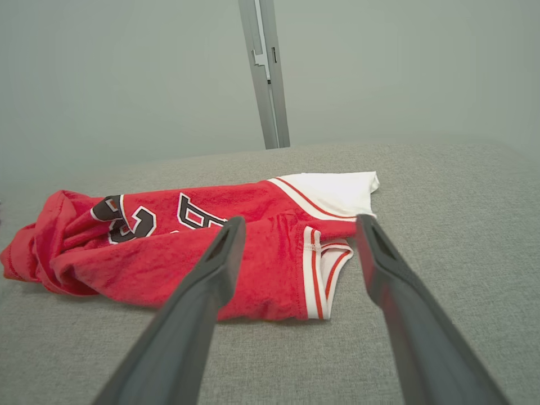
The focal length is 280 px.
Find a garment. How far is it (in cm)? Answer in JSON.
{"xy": [166, 248], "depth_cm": 23.6}
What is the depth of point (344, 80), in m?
0.714
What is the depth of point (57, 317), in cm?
24.0
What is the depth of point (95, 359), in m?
0.209
